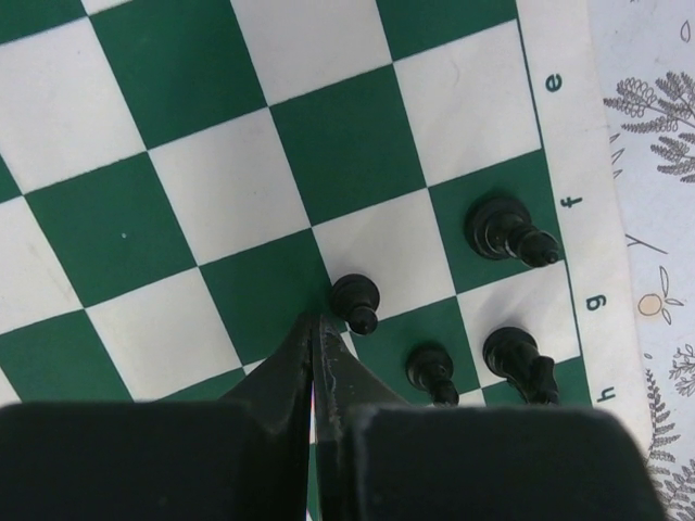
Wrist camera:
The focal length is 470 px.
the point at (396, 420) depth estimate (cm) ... 3
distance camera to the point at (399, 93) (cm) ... 14
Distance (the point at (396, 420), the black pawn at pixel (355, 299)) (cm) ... 11
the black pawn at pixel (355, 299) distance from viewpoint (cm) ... 15
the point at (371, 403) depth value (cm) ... 8
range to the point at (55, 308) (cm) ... 14
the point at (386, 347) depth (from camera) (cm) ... 16
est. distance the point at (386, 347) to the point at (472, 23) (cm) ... 10
